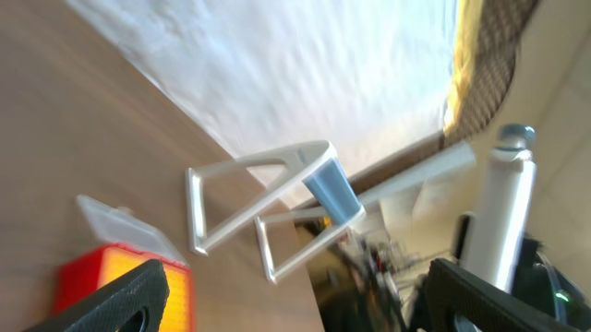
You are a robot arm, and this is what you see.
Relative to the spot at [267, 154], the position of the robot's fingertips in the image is lower.
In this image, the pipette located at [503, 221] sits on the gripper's right.
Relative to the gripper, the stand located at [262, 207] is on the left.
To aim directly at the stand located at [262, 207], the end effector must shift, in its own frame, down.
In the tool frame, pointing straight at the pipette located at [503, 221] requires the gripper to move down.
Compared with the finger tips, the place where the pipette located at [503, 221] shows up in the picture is higher.
